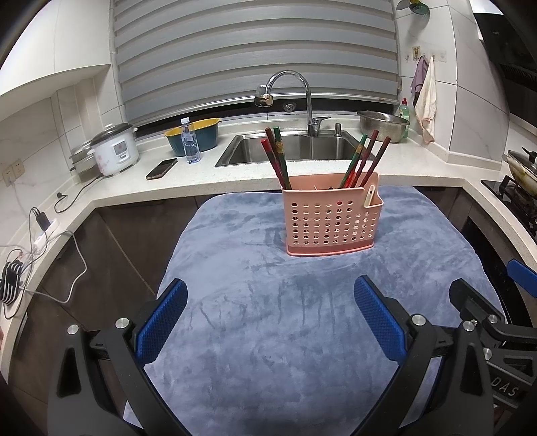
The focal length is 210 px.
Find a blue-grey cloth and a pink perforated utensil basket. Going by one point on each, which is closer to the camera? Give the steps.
Blue-grey cloth: at (271, 348), depth: about 25.4 cm
Pink perforated utensil basket: at (327, 220), depth: about 34.7 cm
Comparison: 25.4 < 34.7
Answer: blue-grey cloth
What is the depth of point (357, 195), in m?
0.315
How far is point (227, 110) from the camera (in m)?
1.040
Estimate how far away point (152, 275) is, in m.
0.930
